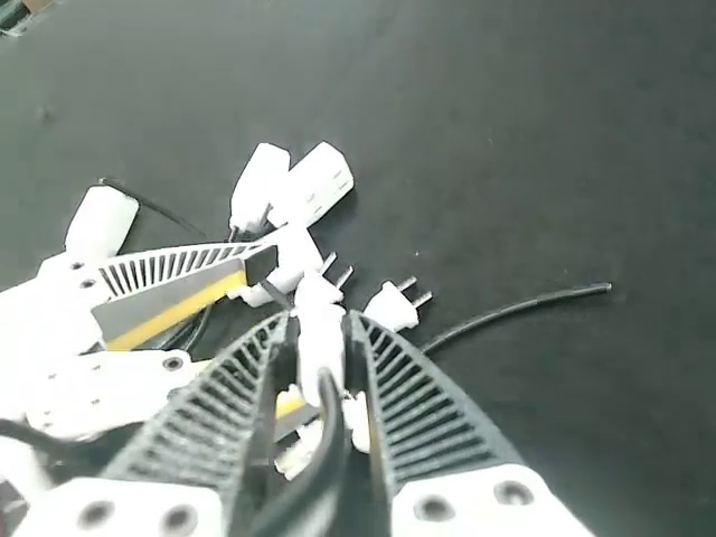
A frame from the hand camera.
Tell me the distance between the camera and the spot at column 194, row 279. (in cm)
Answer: 17.7
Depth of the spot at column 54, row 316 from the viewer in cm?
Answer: 14.9
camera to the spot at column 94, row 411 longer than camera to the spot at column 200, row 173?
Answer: no
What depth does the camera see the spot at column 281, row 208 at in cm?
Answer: 30.0
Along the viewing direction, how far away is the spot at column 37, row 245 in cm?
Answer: 36.8
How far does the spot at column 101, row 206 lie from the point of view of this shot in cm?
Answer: 33.2
